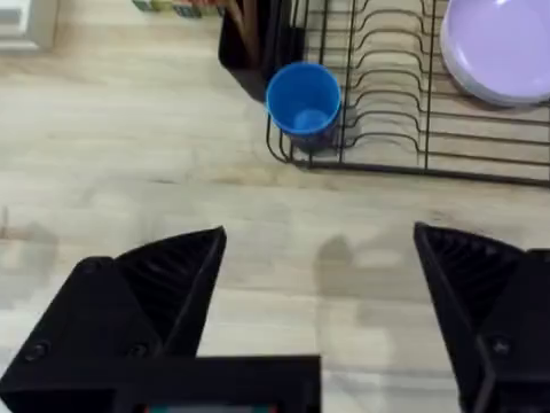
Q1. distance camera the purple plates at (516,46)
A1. Approximately 50.0 cm.

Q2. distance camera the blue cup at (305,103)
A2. Approximately 50.6 cm.

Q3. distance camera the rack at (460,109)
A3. Approximately 53.8 cm.

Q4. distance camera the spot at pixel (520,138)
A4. Approximately 52.1 cm.

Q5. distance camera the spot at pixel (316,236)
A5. Approximately 54.2 cm.

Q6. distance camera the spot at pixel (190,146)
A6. Approximately 58.6 cm.

